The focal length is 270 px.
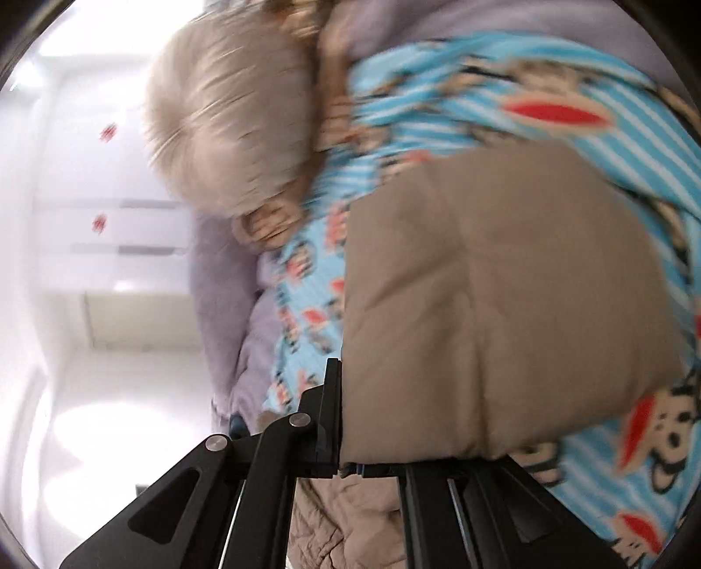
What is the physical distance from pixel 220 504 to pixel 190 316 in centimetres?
304.4

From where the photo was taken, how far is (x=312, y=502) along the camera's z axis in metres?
0.326

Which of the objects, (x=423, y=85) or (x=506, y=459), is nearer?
(x=506, y=459)

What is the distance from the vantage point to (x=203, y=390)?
2393 mm

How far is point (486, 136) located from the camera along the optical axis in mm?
142

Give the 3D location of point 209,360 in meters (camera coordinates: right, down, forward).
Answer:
(-0.483, 0.222, 0.865)

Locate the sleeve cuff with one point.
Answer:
(504, 307)

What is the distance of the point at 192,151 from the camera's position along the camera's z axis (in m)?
0.343

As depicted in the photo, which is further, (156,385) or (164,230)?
(156,385)

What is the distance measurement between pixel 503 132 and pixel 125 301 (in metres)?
3.082

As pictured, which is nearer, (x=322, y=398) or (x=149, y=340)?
(x=322, y=398)

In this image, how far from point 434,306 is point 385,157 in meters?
0.216

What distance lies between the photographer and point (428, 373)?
0.067 metres

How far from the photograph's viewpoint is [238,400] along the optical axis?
2.787ft

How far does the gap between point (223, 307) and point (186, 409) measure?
207.9cm

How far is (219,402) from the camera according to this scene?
1.001 m

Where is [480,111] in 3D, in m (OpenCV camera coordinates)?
(0.095, -0.130, 0.135)

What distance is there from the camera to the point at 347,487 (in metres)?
0.243
